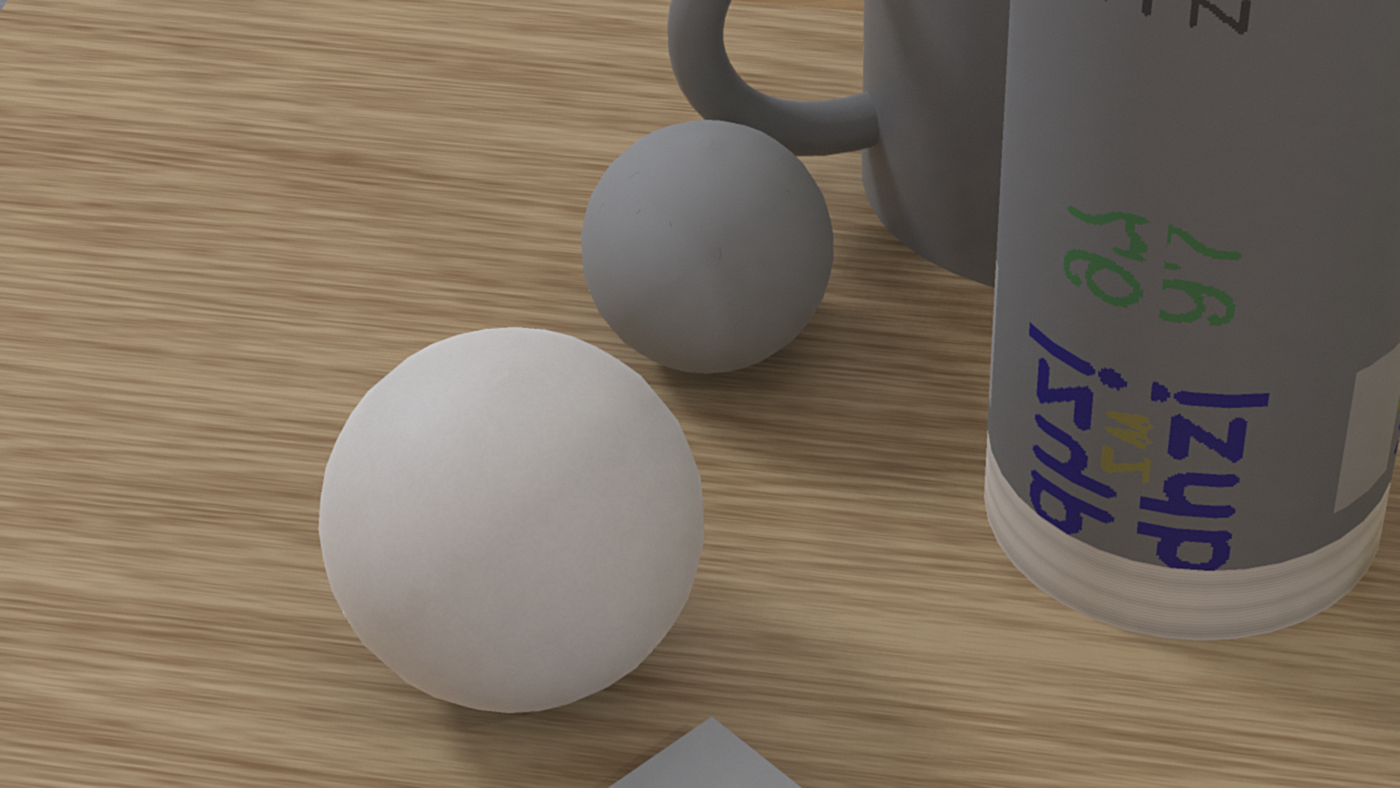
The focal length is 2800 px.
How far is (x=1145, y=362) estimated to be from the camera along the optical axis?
39.8 centimetres

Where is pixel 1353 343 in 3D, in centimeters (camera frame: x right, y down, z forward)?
(9.3, -0.7, 39.8)

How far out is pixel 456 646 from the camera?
0.392 metres

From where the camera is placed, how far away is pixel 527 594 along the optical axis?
1.270ft

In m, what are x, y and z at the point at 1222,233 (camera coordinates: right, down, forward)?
(0.071, -0.022, 0.380)

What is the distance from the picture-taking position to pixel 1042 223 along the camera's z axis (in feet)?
1.308

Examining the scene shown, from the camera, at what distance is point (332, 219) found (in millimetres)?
519

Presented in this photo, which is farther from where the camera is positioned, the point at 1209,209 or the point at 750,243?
the point at 750,243

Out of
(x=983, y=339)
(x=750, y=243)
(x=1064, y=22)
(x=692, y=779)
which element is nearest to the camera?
(x=1064, y=22)

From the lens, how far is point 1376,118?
37.1 cm

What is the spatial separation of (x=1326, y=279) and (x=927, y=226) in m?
0.123

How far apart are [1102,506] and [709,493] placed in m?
0.071

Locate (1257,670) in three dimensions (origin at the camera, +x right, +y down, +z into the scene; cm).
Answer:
(8.5, 4.2, 42.6)

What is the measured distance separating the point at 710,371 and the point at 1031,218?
0.087m

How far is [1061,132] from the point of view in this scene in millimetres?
386

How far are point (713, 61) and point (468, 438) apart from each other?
0.121m

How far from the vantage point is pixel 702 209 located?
17.86 inches

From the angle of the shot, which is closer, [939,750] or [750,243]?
[939,750]

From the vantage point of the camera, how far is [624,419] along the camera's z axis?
1.302ft

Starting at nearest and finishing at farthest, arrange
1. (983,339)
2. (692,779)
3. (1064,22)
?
(1064,22) → (692,779) → (983,339)

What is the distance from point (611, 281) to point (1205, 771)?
126 millimetres

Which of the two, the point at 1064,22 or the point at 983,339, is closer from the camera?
the point at 1064,22

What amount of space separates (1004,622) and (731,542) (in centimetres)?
4.6
